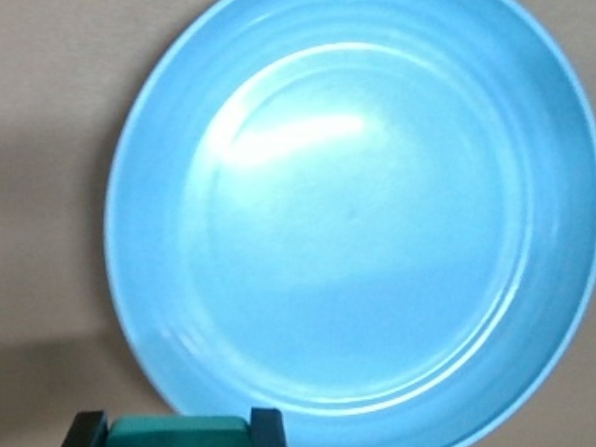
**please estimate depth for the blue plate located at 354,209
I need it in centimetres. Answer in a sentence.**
Measured from the camera, the blue plate located at 354,209 is 26.5 cm away.

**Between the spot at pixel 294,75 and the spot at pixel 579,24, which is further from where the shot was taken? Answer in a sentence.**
From the camera's viewpoint, the farther of the spot at pixel 579,24 and the spot at pixel 294,75 is the spot at pixel 579,24.

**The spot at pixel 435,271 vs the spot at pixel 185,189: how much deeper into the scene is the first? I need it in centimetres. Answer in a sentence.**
The spot at pixel 435,271 is farther from the camera than the spot at pixel 185,189 by 3.9 cm.

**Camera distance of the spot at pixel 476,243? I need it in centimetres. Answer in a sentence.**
The distance from the camera to the spot at pixel 476,243 is 28.3 cm.

